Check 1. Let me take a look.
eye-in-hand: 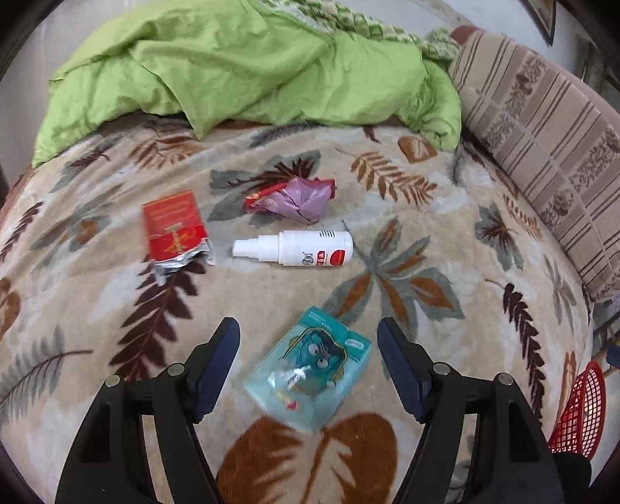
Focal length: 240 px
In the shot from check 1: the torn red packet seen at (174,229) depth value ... 17.8 centimeters.
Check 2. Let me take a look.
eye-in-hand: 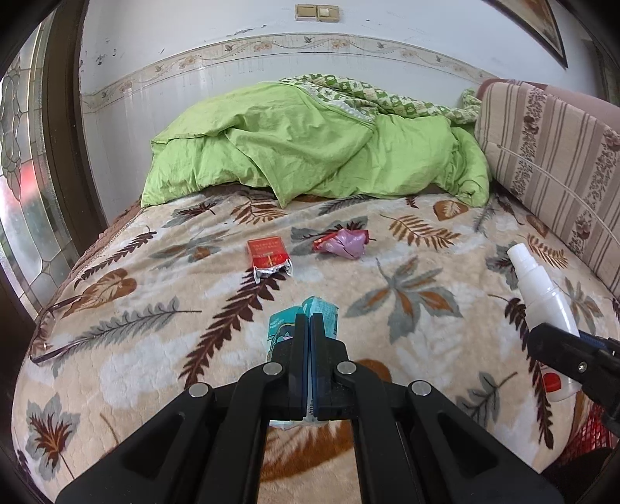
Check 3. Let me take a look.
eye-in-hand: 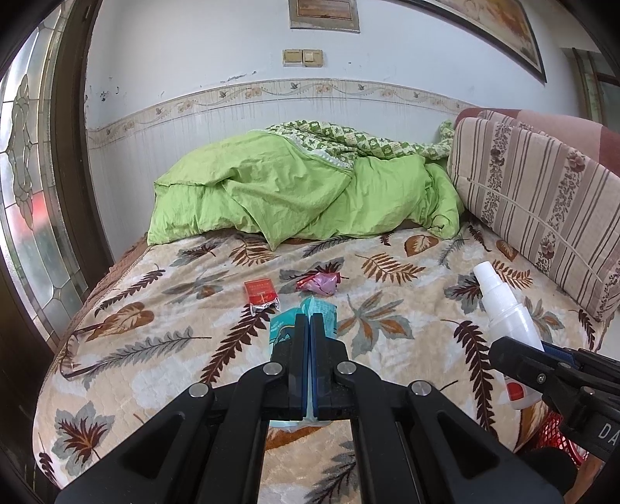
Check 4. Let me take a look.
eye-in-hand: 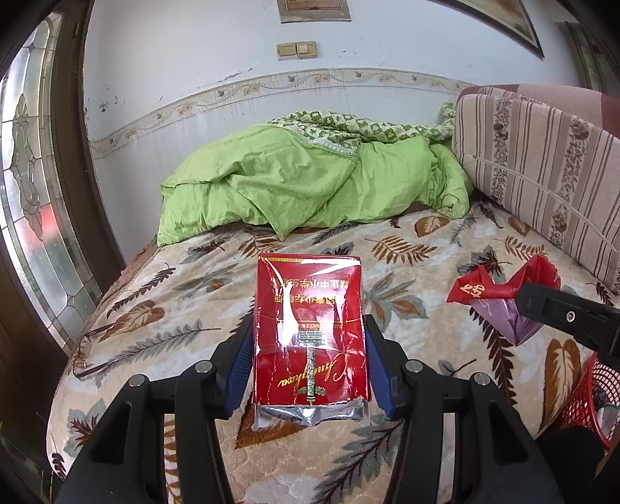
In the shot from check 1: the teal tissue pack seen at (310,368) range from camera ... 13.3 centimeters.
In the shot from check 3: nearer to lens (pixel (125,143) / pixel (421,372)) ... Pixel (421,372).
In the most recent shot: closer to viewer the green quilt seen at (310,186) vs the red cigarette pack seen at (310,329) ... The red cigarette pack.
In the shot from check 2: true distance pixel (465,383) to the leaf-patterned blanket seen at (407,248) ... 25.4 centimeters.
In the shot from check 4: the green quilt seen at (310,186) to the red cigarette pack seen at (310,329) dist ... 59.4 centimeters.
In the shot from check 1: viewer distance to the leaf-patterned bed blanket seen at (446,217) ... 29.0 centimeters.
